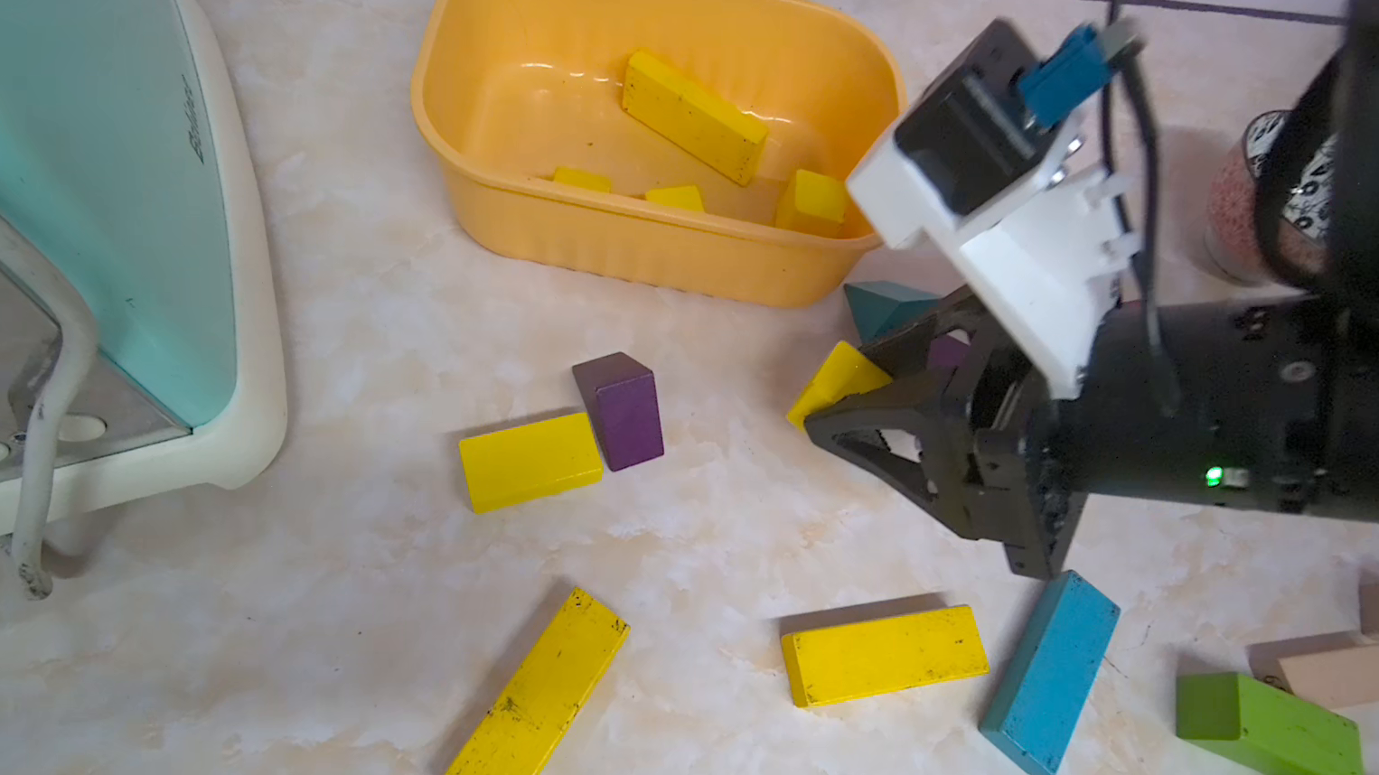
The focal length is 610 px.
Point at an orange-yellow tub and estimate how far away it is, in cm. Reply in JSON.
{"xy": [535, 33], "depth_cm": 35.5}
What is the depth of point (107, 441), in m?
0.21
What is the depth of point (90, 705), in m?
0.23
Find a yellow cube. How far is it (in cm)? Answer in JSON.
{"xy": [811, 202], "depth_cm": 33.2}
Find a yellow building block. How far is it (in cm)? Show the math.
Pixel: (504, 756)
Edges: (502, 692), (565, 734)
Apparent size = sqrt((565 - 502)^2 + (734 - 692)^2) = 76 px
Actual size: about 2.9 cm
Distance = focal length * actual size / apparent size = 610 * 2.9 / 76 = 23.3 cm
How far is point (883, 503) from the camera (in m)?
0.31
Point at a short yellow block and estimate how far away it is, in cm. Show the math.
Pixel: (698, 120)
Edges: (625, 74), (759, 158)
Apparent size = sqrt((759 - 625)^2 + (158 - 74)^2) = 158 px
Actual size: about 9.2 cm
Distance = focal length * actual size / apparent size = 610 * 9.2 / 158 = 35.5 cm
